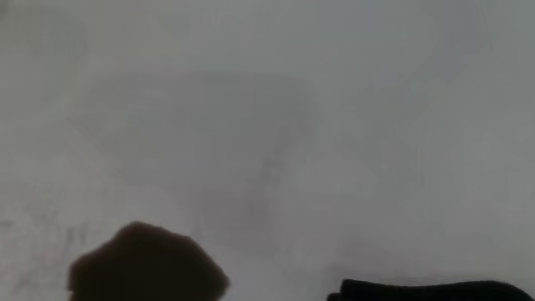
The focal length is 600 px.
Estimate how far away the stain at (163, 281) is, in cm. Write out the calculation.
Physical span ≈ 7.9 cm
Edge pixels: (67, 281), (228, 281)
Apparent span = 228 - 67 = 161 px
Depth = focal length · physical span / apparent span = 600 · 7.9 / 161 = 29.4 cm
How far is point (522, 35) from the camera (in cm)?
43.1
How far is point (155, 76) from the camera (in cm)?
36.2
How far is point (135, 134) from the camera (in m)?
0.34
